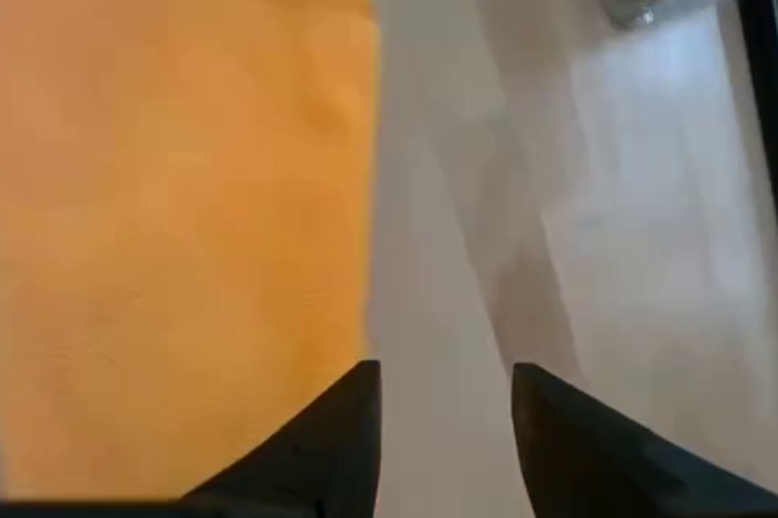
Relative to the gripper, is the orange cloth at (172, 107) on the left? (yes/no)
yes
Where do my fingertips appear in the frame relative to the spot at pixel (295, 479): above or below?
above
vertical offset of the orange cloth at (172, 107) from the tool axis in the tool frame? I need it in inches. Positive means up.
2.0
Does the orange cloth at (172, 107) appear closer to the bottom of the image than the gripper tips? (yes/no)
no
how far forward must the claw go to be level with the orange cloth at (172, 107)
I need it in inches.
2.7
